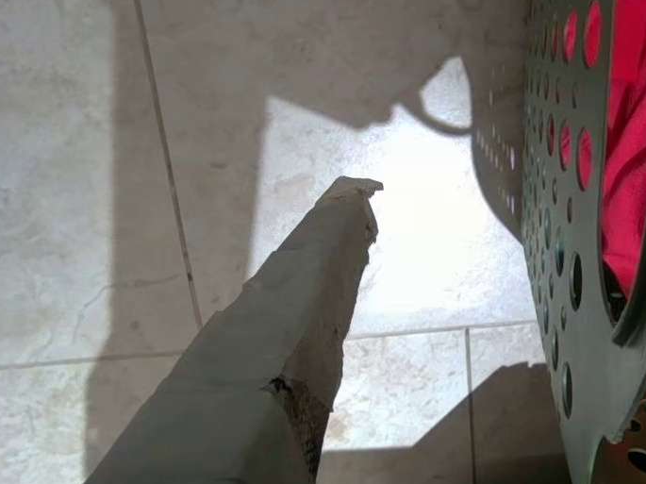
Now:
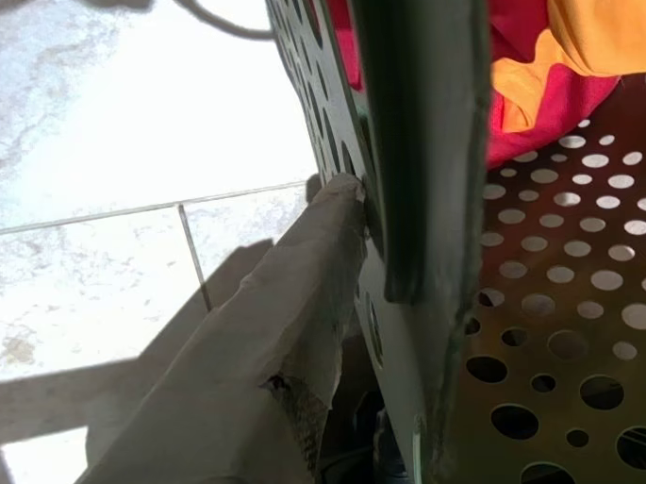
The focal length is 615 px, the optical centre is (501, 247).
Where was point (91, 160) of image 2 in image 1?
[416, 290]
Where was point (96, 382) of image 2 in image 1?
[379, 462]
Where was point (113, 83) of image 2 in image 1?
[442, 236]
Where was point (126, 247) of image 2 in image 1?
[424, 357]
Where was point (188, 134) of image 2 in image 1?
[483, 275]
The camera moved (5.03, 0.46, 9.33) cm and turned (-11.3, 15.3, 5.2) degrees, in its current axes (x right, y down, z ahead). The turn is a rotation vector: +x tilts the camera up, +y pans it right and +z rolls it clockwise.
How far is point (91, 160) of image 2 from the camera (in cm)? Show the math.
In image 1: (416, 290)
Lens distortion: small
Without the rotation = (416, 290) rotated by (11.3, -15.3, -5.2) degrees = (236, 182)
Disparity in x = 236 - 91 = 145 px
Pixels from centre = 236 - 501 = -265 px
Depth = (focal length × move right - pixels from centre × move ahead) / disparity = (615 × 5.03 - (-265) × 9.33) / 145 = (3093.45 - (-2472.45)) / 145 = 5565.9 / 145 = 38.4 cm
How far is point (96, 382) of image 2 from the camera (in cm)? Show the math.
In image 1: (379, 462)
Lens distortion: small
Without the rotation = (379, 462) rotated by (11.3, -15.3, -5.2) degrees = (222, 363)
Disparity in x = 222 - 96 = 126 px
Pixels from centre = 222 - 501 = -279 px
Depth = (focal length × move right - pixels from centre × move ahead) / disparity = (615 × 5.03 - (-279) × 9.33) / 126 = (3093.45 - (-2603.07)) / 126 = 5696.52 / 126 = 45.2 cm
